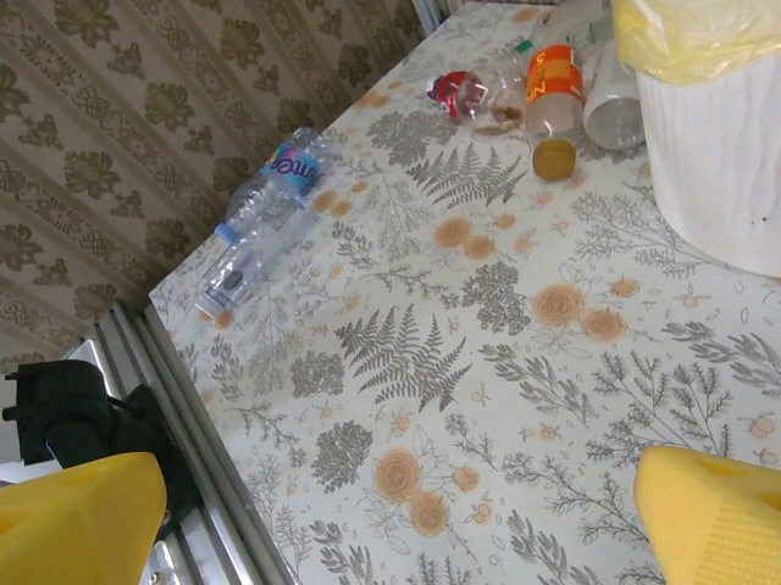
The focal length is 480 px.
- displacement to the bottle located at x=611, y=112, fingertip origin, gripper axes
- 0.201 metres to the right / 0.038 metres up / 0.390 metres forward
